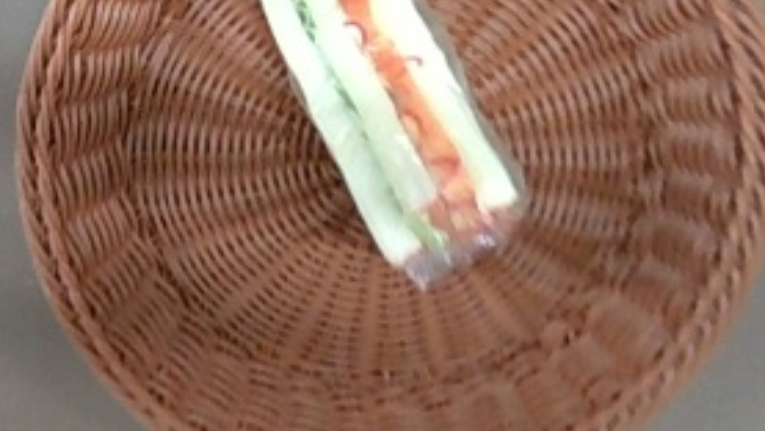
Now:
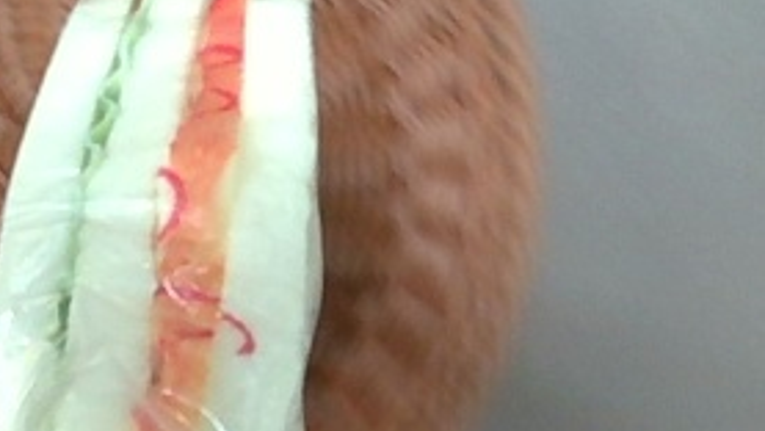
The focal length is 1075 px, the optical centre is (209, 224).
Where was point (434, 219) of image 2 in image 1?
[684, 104]
